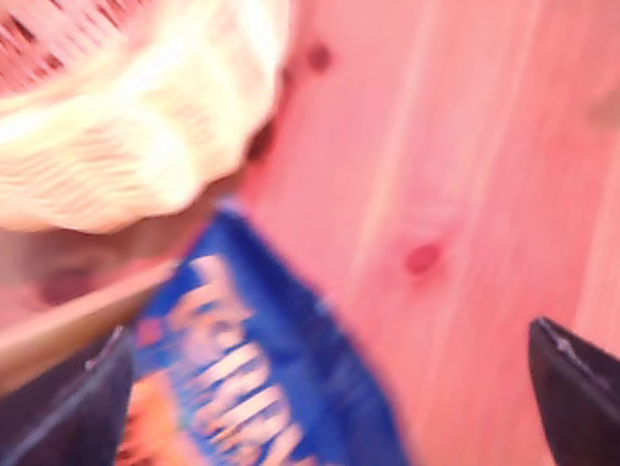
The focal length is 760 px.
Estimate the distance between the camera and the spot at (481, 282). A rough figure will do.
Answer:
32 cm
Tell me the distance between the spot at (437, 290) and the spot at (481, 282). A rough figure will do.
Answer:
2 cm
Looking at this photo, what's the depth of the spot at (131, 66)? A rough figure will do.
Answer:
21 cm
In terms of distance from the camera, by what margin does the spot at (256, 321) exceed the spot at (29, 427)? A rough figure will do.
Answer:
11 cm
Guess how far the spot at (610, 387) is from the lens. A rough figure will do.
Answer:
11 cm
